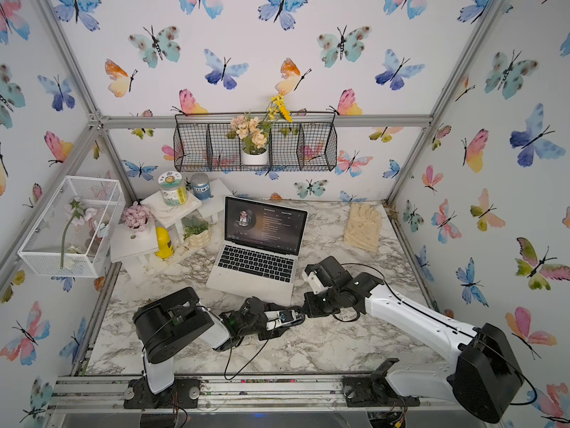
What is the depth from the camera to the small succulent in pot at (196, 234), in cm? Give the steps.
Edges: (182, 234), (210, 234)
Physical size ~ 10.7 cm
Apparent size = 210 - 182 = 28 px
Focal length ~ 270 px
Distance from the camera = focal length * physical size / apparent size = 270 * 10.7 / 28 = 103.2 cm
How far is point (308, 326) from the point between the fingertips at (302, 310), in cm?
9.1
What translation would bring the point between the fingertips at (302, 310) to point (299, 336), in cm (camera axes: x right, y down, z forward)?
-0.5, 9.3, 3.1
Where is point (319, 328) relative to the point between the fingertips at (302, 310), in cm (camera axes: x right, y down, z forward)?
6.5, 7.4, 5.0
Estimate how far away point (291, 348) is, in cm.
83.5
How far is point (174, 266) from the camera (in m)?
1.022
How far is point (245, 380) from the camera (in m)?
0.781
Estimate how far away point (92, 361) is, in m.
0.810
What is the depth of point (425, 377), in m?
0.538
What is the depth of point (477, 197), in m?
0.783
